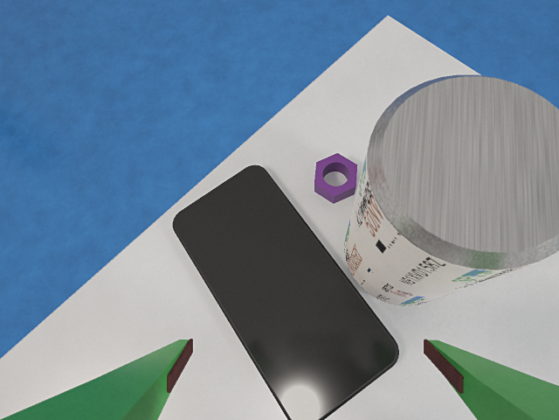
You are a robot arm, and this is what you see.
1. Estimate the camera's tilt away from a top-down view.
around 20°
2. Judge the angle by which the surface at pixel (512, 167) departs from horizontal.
around 0°
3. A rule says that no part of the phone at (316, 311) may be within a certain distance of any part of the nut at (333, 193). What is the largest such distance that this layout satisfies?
around 1.8 centimeters
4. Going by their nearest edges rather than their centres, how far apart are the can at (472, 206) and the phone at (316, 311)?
around 0.3 centimeters
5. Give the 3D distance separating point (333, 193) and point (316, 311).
around 7.0 centimeters
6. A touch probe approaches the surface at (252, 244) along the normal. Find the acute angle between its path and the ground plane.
around 90°
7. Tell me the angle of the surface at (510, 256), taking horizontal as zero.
around 45°
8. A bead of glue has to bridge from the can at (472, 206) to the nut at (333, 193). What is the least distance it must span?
around 1.1 centimeters
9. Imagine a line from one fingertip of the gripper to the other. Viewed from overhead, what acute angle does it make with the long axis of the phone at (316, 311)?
around 55°
